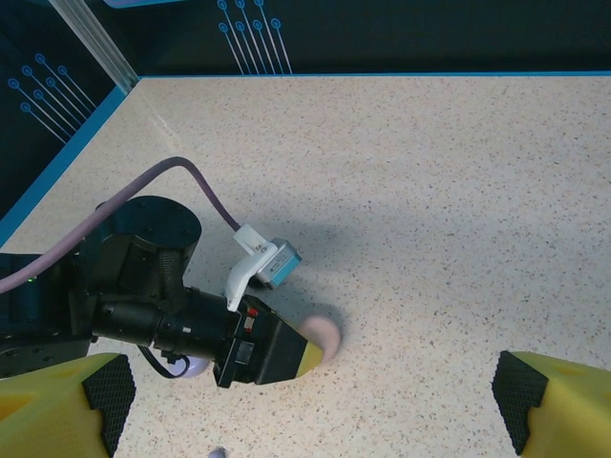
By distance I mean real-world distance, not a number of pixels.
Operator: Now find how far the spot at (412, 421) is from the spot at (226, 411).
Robot: 7.3 inches.
Operator: Can you estimate how far the spot at (590, 240) is from the spot at (53, 260)?
Robot: 18.4 inches.
Operator: Determine the distance from the spot at (119, 405) to the spot at (388, 239).
Robot: 15.2 inches.
Operator: How much more depth does the spot at (388, 239) have than the spot at (53, 260)?
Robot: 9.5 inches.
Operator: the depth at the spot at (258, 137)?
Robot: 24.1 inches.
Operator: How big is the depth gap between the spot at (226, 411) and the spot at (119, 405)?
Robot: 11.7 inches.
Operator: Please tell me the depth of the spot at (590, 240) as seen from the camera.
Robot: 15.0 inches.
Operator: Quick one: depth of the spot at (412, 421)?
Robot: 13.3 inches.
